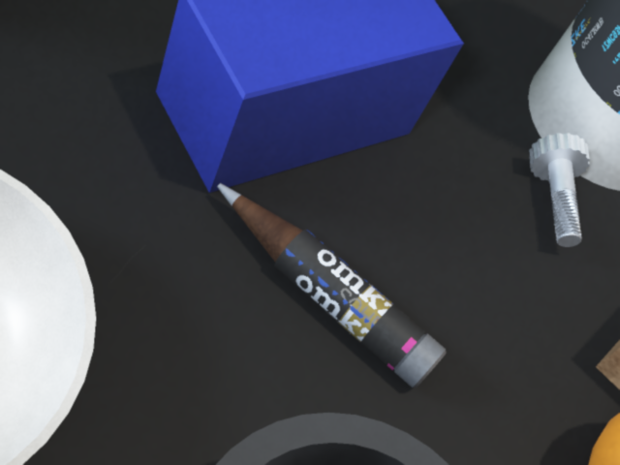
(1) The surface at (175, 233) — depth? Measure in centimetres.
Solution: 38
(2) From this vantage point, how far off is the bolt at (560, 170)? Measure in centimetres.
Solution: 43
(3) depth from camera for the marker at (342, 293)
Measure in centimetres.
Solution: 37
(4) In this photo, does the block at (297, 78) lie less than 30 cm from the point the shot was taken from?
Solution: Nope.
(5) Please tell me the depth of the surface at (9, 413) as seen from the camera. Measure in centimetres.
Solution: 32
(6) Tell me the distance between the block at (297, 78) and the surface at (445, 7). Measure in centimetres.
Solution: 15
(7) By how much does the camera's distance to the surface at (568, 11) exceed its distance to the surface at (322, 450)? Measure in centimetres.
Solution: 19
